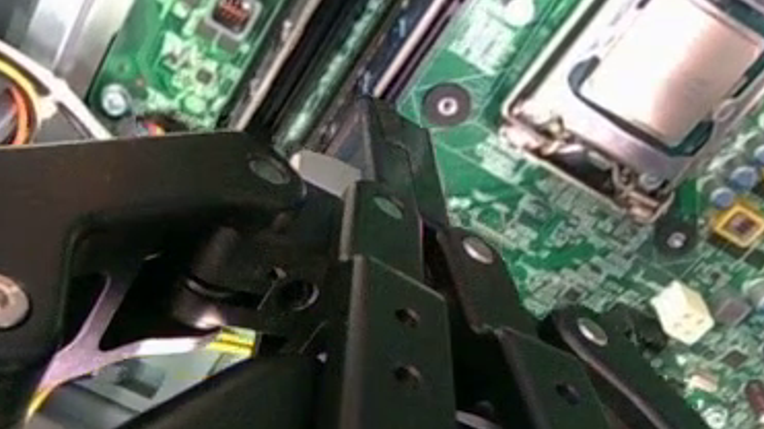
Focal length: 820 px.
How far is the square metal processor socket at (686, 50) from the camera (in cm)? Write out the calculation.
Real size ≈ 3.2 cm
Edge pixels: (634, 124), (717, 8)
Size in pixels = √((717 − 634)² + (124 − 8)²) = 143 px
Depth = focal length × real size / size in pixels = 820 × 3.2 / 143 = 18.3 cm
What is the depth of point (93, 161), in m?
0.10
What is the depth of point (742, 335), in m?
0.24
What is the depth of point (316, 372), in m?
0.09
